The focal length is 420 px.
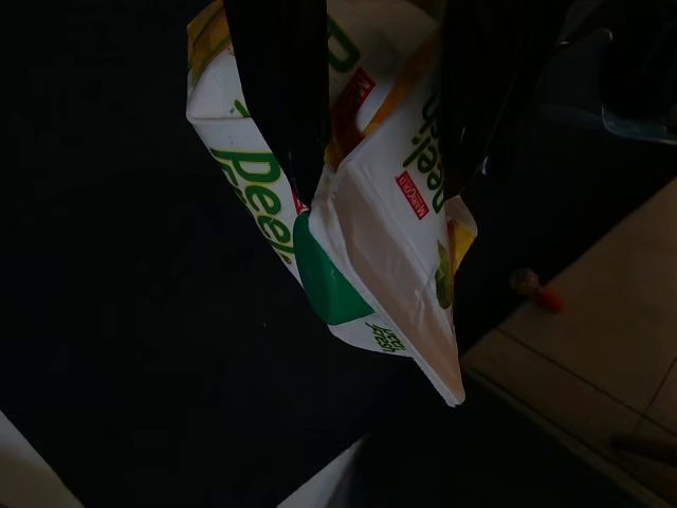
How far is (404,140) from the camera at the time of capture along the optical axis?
0.089m

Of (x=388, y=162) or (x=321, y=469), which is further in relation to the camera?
(x=321, y=469)

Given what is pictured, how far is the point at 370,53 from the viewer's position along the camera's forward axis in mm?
92

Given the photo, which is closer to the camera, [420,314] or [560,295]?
[420,314]

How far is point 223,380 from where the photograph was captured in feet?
1.998

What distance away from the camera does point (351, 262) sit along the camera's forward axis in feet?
0.271

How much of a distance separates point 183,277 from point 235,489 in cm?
32.4

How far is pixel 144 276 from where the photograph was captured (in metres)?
0.587

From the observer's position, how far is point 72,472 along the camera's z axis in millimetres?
580

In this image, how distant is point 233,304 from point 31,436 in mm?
326

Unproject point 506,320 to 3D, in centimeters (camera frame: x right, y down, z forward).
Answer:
(26.8, 9.3, 67.1)

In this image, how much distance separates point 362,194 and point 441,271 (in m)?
0.028

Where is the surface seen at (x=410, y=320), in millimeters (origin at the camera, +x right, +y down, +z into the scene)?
(16, 13, 92)

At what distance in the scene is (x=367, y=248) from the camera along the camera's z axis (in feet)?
0.279

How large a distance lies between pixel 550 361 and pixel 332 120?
71.8cm

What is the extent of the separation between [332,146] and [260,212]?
4.7 centimetres

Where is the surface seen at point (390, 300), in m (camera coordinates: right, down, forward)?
(0.011, 0.008, 0.089)

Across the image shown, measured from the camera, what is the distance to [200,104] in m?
0.116

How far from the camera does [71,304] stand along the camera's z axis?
0.573 m

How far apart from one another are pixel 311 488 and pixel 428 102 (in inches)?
26.33
